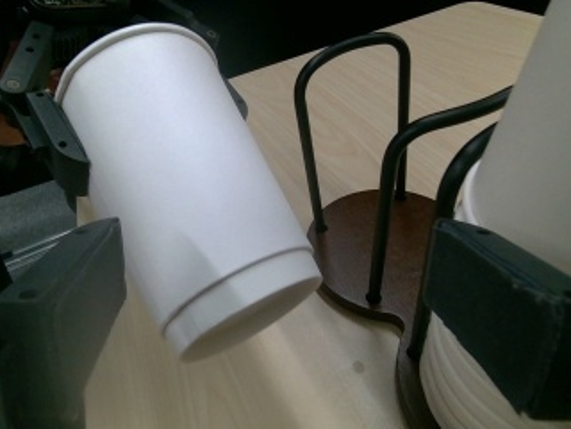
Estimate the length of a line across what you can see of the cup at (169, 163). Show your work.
Actual span ≈ 12.1 cm
Opposite edges: (106, 37), (254, 333)
Apparent span = sqrt((254 - 106)^2 + (333 - 37)^2) = 331 px
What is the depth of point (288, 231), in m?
0.130
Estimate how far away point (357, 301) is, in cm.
22.6
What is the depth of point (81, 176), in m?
0.147
